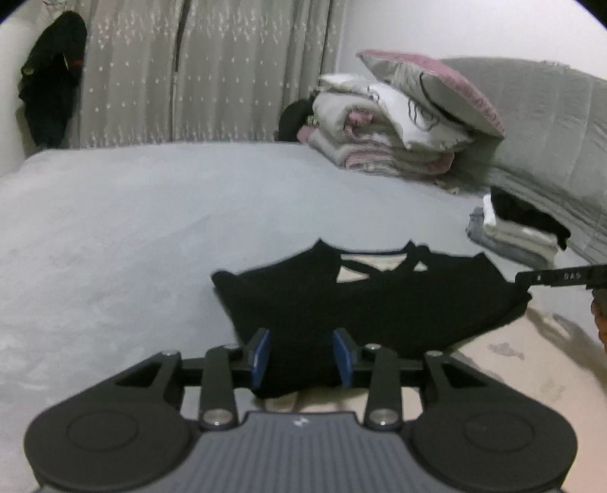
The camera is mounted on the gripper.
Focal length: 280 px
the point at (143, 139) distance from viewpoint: 177.7 centimeters
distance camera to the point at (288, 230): 40.5 centimeters
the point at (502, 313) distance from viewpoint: 25.5 centimeters
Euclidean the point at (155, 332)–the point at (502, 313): 34.3 centimeters
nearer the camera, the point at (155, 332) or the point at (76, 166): The point at (155, 332)
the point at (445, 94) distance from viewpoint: 66.9 centimeters
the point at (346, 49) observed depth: 183.1 centimeters
